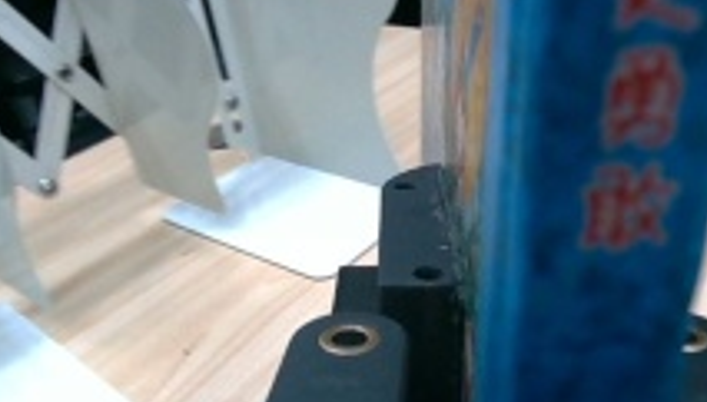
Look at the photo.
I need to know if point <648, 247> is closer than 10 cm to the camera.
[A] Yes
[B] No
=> [A] Yes
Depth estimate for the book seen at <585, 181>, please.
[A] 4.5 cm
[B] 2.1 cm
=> [A] 4.5 cm
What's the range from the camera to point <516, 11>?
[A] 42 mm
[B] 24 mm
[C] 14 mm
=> [A] 42 mm
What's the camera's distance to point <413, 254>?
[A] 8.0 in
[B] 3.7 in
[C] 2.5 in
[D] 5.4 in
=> [B] 3.7 in
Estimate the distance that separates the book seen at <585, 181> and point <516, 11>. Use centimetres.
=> 1.1 cm
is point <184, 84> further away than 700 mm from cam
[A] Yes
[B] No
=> [B] No
